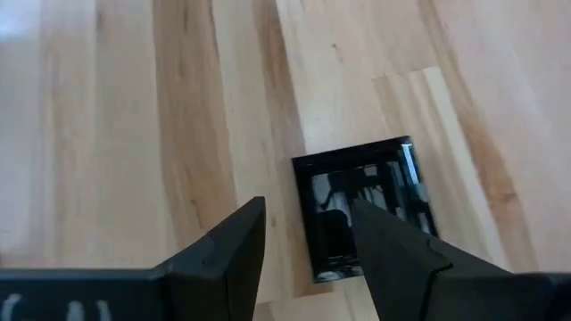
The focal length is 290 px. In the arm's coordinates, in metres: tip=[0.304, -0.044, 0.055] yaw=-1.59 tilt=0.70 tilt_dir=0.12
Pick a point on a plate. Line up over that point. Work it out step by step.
Plate: at (334, 218)
Going straight down, the gripper lands at: (317, 226)
Error right in the image: about 0.009 m
Error up in the image: about 0.004 m
Image right, in the arm's axes = (cos(yaw), sin(yaw)) = (cos(-1.59), sin(-1.59)) = (-0.019, -1.000)
Image up, in the arm's axes = (-sin(yaw), cos(yaw)) = (1.000, -0.019)
Move = error right * image right + error up * image up = 0.009 * (-0.019, -1.000) + 0.004 * (1.000, -0.019) = (0.004, -0.009) m
Goal = tip + move = (0.304, -0.044) + (0.004, -0.009) = (0.308, -0.053) m
Length of the move = sqrt(0.004^2 + (-0.009)^2) = 0.010 m
Lined up to begin with (within 0.02 m)? 0.010 < 0.02, so yes
